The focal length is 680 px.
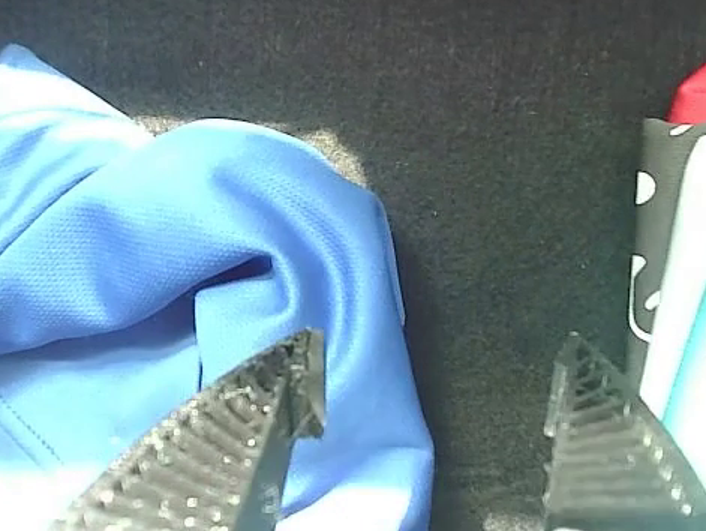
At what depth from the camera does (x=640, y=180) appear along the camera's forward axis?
21.0 centimetres

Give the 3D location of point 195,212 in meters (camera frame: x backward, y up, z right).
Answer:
(-0.191, 0.015, -0.044)

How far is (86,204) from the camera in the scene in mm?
195

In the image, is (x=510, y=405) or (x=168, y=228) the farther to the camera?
(x=510, y=405)

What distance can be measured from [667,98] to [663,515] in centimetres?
17.7

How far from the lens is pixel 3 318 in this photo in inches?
7.98

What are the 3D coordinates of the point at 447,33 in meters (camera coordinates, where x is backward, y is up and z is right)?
(-0.232, 0.079, 0.032)

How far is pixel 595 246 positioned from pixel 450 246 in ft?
0.158

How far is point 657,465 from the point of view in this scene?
0.317 ft

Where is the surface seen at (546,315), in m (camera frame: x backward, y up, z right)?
(-0.234, -0.017, 0.066)

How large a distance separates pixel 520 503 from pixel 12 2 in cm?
25.2

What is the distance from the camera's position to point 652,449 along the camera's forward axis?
0.100 meters

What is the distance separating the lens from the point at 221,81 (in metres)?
0.238

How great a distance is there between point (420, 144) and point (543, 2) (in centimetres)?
6.2

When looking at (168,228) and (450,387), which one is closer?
(168,228)

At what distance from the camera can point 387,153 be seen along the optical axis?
236 mm

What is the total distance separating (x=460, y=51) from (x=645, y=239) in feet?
0.283

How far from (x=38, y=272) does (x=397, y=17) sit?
14.3 cm

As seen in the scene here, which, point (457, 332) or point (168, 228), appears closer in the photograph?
point (168, 228)

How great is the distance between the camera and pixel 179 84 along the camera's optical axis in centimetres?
24.0

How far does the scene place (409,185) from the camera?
23.6 cm
